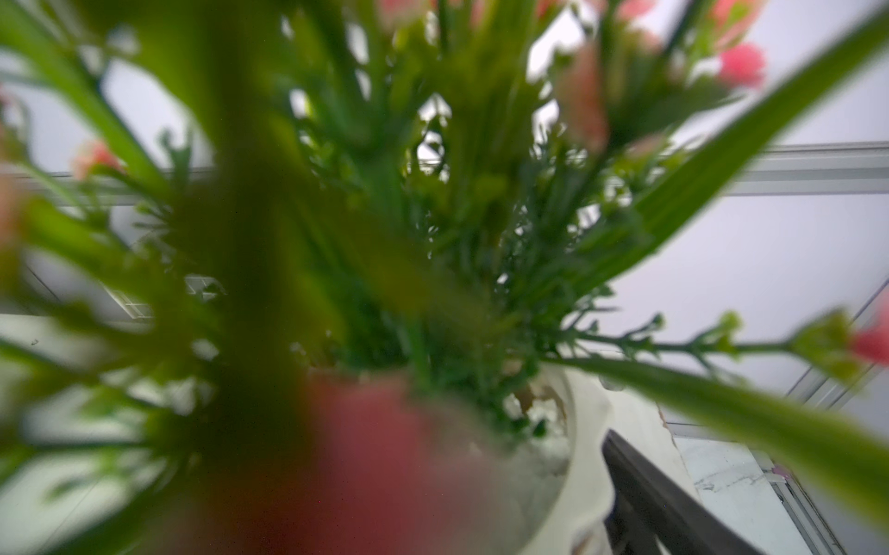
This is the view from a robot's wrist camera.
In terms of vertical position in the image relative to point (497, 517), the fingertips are further up.
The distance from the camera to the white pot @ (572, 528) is 69 mm.
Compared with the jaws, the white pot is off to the right.
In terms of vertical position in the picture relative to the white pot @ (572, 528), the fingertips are further up.
